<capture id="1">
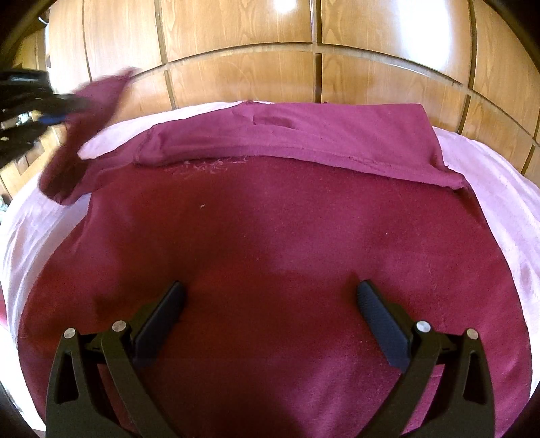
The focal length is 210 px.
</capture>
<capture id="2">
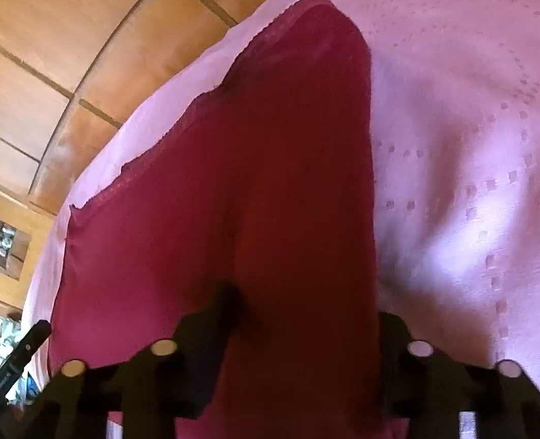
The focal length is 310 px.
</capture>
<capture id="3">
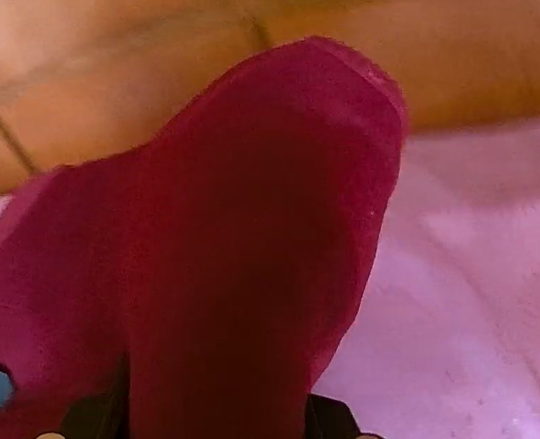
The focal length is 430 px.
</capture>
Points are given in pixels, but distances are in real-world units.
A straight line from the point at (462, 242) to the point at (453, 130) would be 13.9cm long.
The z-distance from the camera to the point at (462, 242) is 24.9cm.
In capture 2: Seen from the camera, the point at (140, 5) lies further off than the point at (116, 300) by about 18.4cm.
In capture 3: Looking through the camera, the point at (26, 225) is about 18.1cm away.
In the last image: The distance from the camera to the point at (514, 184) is 26.9cm.
